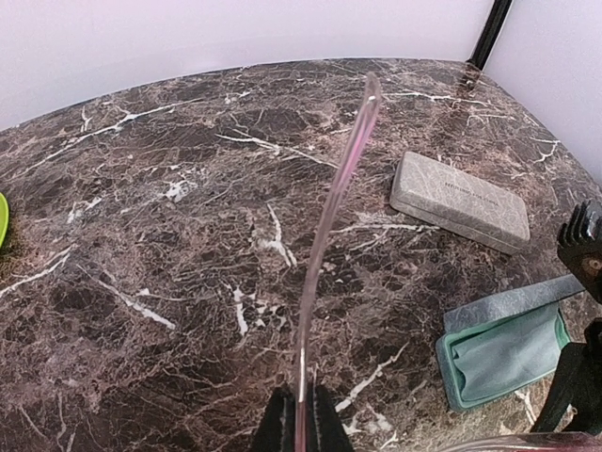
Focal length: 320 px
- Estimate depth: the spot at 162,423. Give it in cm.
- about 18.6 cm
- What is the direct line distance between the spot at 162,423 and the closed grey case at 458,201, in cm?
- about 32.4 cm
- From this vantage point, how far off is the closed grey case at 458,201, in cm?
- about 29.4 cm
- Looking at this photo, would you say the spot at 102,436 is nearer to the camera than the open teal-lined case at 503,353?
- yes
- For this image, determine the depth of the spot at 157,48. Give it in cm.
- about 41.2 cm
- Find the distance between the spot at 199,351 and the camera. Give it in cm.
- about 22.2 cm
